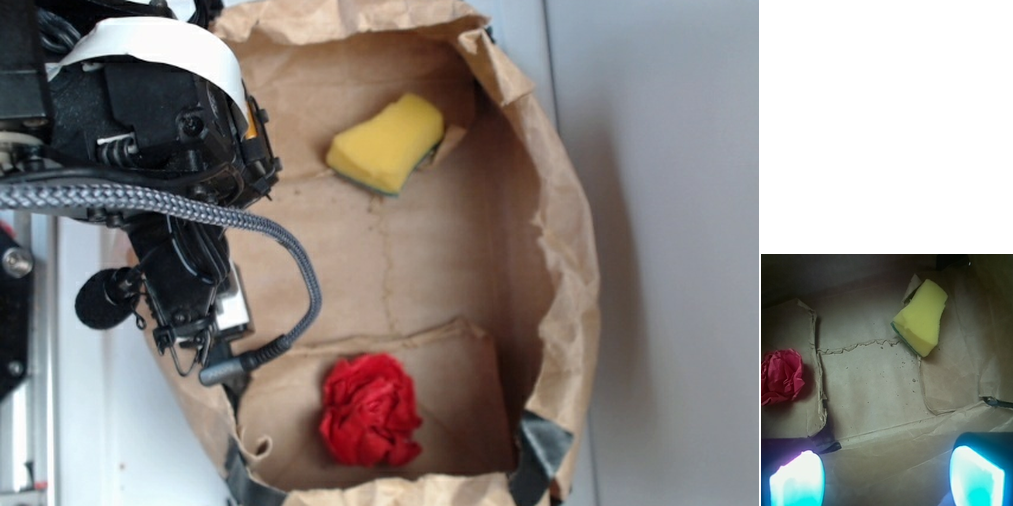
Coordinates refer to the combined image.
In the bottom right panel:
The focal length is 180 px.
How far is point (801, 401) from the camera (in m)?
0.18
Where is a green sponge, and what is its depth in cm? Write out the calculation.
Position in the image: (921, 315)
Opposite edges: (905, 343), (946, 293)
Size in pixels = sqrt((946 - 905)^2 + (343 - 293)^2) = 65 px
Real size: about 6.1 cm
Depth = focal length * real size / size in pixels = 180 * 6.1 / 65 = 16.9 cm
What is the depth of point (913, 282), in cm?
17.8
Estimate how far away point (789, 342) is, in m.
0.19
